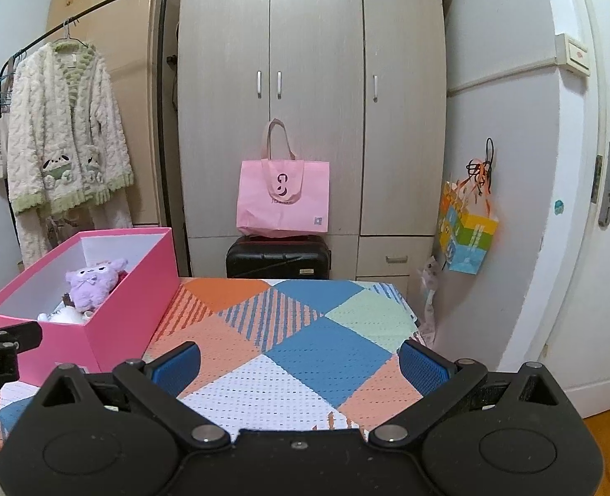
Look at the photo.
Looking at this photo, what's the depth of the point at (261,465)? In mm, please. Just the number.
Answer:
45
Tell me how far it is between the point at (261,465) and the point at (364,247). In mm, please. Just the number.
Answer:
1256
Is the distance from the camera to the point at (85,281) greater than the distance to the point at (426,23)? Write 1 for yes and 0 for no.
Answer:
0
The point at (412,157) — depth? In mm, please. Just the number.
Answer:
1148
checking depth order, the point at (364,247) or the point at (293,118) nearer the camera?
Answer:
point at (293,118)
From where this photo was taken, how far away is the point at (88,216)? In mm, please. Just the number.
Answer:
1197
